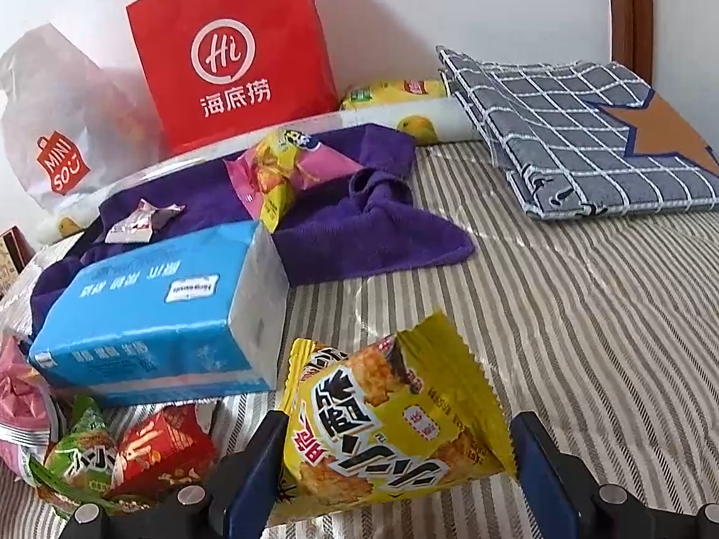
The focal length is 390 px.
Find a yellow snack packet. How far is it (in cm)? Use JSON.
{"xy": [399, 418], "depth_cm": 8.7}
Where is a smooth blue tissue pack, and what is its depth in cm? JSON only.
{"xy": [178, 319], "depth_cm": 14.9}
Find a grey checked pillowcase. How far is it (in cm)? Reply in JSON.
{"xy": [584, 140], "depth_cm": 30.5}
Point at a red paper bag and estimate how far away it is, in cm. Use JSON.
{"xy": [231, 46], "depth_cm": 33.4}
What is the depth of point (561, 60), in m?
0.475
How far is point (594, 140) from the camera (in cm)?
30.6
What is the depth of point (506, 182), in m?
0.325
